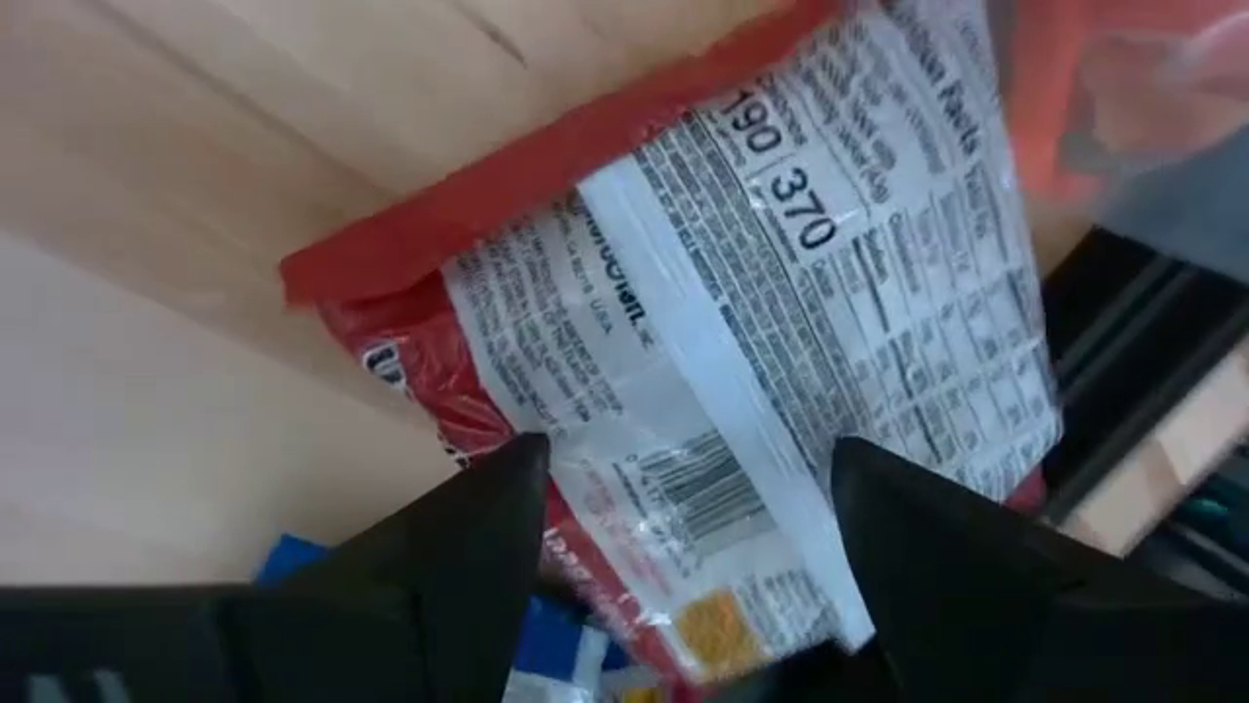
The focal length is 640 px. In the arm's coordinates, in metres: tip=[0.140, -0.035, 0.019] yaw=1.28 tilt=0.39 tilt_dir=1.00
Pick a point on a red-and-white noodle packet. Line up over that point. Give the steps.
Red-and-white noodle packet: pixel (740, 293)
Where the gripper would land: (691, 458)
Offset right in the image ≈ 0.008 m
Offset up in the image ≈ 0.029 m
Image right, in the arm's axes = (cos(yaw), sin(yaw)) = (cos(1.28), sin(1.28)) = (0.287, 0.958)
Image up, in the arm's axes = (-sin(yaw), cos(yaw)) = (-0.958, 0.287)
Move = offset right × image right + offset up × image up = 0.008 × (0.287, 0.958) + 0.029 × (-0.958, 0.287) = (-0.025, 0.016) m
Target = tip + move = (0.140, -0.035) + (-0.025, 0.016) = (0.115, -0.019) m
Length of the move = √((-0.025)² + 0.016²) = 0.030 m
Lined up before the move (within 0.02 m)? 0.030 ≥ 0.02, so no
